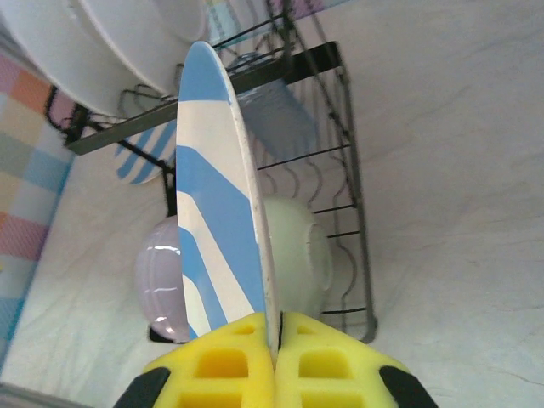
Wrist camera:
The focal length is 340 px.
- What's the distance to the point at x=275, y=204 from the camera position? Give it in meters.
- Close to 0.330m.
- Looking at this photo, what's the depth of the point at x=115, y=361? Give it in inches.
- About 21.3in.
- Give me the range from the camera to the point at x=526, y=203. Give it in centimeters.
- The camera is 35.5cm from the point at x=526, y=203.
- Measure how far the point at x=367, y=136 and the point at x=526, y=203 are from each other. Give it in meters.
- Best guess: 0.205m.
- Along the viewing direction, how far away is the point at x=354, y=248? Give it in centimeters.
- Estimated at 42.2cm.
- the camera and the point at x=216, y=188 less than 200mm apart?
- Yes
